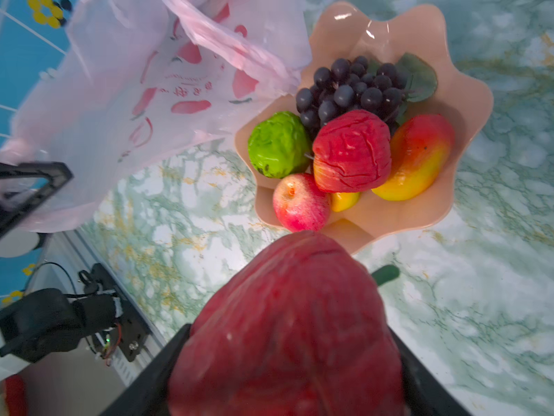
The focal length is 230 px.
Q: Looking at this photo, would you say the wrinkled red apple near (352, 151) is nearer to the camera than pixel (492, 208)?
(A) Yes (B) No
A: (A)
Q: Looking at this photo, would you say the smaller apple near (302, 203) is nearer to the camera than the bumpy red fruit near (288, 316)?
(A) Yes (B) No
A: (B)
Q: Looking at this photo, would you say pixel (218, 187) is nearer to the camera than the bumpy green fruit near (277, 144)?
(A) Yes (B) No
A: (B)
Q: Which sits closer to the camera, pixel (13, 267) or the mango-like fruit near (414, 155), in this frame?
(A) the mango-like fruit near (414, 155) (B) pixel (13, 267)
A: (A)
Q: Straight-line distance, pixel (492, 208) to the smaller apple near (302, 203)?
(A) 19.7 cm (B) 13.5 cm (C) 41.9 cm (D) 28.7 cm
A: (A)
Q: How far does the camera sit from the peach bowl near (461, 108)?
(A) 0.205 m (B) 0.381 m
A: (A)
